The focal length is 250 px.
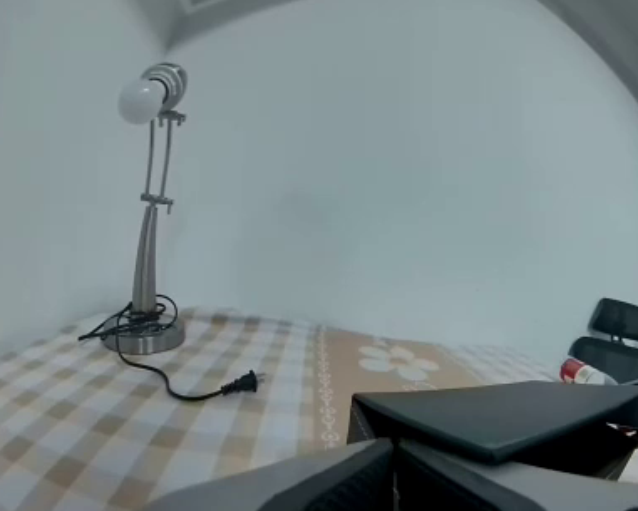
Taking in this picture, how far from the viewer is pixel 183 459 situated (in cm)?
17.5

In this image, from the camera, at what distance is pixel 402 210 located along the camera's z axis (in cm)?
65.0

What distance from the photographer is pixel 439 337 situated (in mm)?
647

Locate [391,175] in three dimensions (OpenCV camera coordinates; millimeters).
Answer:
(179, -216, 650)

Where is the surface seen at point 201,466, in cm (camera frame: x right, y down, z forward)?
(-11.4, 17.0, 17.1)

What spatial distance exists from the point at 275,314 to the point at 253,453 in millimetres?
444

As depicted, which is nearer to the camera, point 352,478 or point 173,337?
point 352,478

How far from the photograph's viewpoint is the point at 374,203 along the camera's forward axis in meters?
0.648

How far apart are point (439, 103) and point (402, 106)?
0.121 metres

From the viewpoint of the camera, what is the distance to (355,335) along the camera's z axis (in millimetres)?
618

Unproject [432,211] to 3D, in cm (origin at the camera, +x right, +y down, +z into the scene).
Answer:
(30.2, -13.0, 65.3)

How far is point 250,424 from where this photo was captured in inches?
9.40

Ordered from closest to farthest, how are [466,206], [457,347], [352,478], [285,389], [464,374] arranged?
[352,478]
[285,389]
[464,374]
[457,347]
[466,206]

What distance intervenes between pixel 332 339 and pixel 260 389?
0.284 m

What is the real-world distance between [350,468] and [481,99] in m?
0.967

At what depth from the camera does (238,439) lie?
212 mm

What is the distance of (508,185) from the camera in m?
0.665

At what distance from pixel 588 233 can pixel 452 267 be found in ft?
2.353

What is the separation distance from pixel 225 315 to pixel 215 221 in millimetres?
225

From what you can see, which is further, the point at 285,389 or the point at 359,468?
the point at 285,389

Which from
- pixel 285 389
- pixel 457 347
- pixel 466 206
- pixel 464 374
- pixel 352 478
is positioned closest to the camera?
pixel 352 478

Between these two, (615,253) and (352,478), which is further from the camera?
(615,253)

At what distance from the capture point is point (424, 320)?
64.7cm
